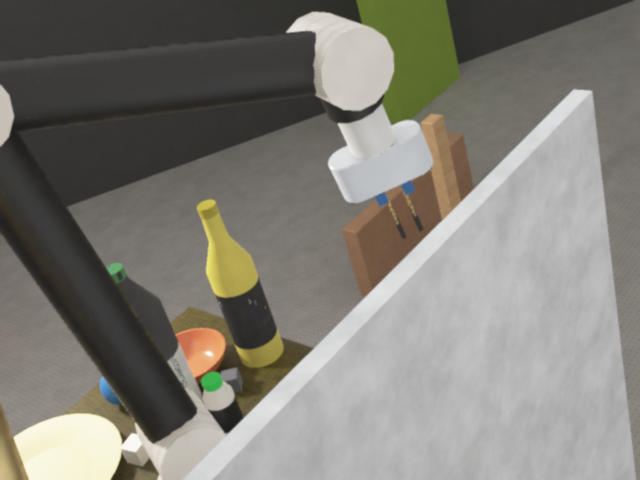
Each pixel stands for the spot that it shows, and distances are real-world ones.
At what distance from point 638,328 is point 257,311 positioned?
52.96 inches

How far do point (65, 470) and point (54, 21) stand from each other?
8.487 ft

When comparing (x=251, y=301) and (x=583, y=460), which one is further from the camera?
(x=251, y=301)

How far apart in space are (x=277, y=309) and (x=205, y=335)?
1.340 m

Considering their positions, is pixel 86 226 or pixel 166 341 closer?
pixel 166 341

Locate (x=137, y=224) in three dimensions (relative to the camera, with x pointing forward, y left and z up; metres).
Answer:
(3.688, 0.731, 0.062)

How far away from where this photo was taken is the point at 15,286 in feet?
11.552

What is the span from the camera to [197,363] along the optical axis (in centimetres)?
158.8

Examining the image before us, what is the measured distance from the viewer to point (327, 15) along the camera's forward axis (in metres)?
1.154

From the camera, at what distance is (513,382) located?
91.6 centimetres

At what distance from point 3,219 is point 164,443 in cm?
38.2

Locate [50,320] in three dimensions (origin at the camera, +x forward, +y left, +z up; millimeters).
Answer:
(3247, 950, -284)

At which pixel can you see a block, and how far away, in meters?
(232,379), 1.486 meters

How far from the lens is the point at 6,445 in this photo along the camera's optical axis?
952 millimetres

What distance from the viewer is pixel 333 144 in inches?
150.83

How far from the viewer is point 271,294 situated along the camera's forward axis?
3023 millimetres

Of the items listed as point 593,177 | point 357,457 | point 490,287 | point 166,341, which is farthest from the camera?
point 166,341

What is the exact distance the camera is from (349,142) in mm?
1208
